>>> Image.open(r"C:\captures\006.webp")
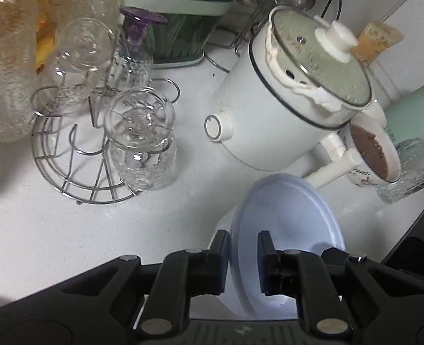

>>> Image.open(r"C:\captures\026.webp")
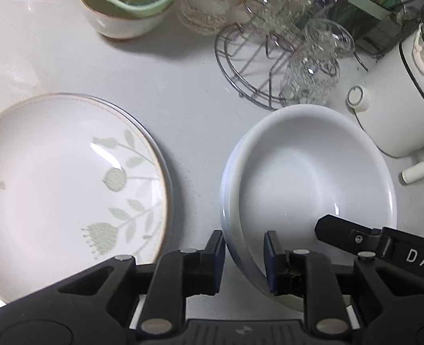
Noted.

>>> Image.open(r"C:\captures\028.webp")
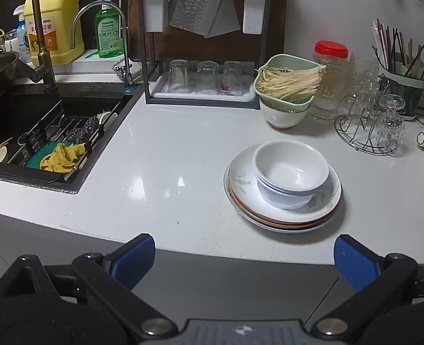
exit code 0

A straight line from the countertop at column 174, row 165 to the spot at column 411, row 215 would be 46.7 centimetres long.
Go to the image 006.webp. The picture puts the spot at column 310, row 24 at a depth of 33.2 centimetres.
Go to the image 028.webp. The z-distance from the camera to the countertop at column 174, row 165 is 57.3 centimetres.
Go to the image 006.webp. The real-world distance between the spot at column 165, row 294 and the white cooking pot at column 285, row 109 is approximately 28.9 centimetres.
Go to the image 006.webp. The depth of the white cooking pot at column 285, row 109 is 32.8 centimetres.
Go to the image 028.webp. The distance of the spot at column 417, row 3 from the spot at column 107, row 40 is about 95.9 centimetres.
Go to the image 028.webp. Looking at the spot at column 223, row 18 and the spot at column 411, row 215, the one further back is the spot at column 223, row 18.
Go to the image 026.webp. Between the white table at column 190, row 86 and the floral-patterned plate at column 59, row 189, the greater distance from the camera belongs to the white table.
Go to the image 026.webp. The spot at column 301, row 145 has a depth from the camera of 19.2 centimetres.
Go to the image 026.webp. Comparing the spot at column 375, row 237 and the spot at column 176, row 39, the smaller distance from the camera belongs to the spot at column 375, row 237.
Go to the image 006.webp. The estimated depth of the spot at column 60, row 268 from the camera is 26.9 centimetres.
